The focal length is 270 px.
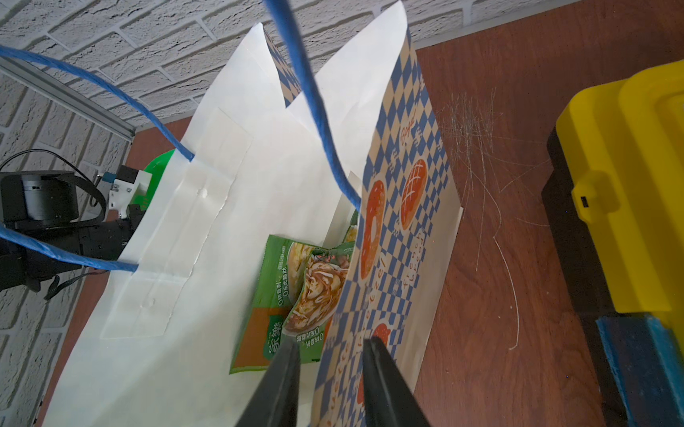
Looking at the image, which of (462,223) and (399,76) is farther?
(462,223)

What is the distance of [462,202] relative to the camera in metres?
0.355

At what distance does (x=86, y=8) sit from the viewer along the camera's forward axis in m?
0.449

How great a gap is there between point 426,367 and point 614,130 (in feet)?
0.888

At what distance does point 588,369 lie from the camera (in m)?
0.269

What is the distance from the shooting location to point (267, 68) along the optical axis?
0.192 m

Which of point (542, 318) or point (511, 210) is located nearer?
point (542, 318)

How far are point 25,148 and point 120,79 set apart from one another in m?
0.259

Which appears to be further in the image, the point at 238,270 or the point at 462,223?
the point at 462,223

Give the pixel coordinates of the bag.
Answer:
(295, 290)

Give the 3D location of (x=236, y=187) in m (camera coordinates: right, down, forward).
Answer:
(-0.091, -0.021, 0.226)

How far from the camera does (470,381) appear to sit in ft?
0.986

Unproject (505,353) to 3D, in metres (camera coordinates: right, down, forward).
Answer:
(0.174, 0.139, 0.295)

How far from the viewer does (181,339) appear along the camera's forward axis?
0.223m

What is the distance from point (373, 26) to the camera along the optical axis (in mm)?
137

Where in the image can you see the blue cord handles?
[315, 92]

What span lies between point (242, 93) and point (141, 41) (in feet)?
1.659

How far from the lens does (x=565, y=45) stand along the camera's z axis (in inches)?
14.42

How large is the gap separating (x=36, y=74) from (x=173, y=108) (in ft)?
0.931
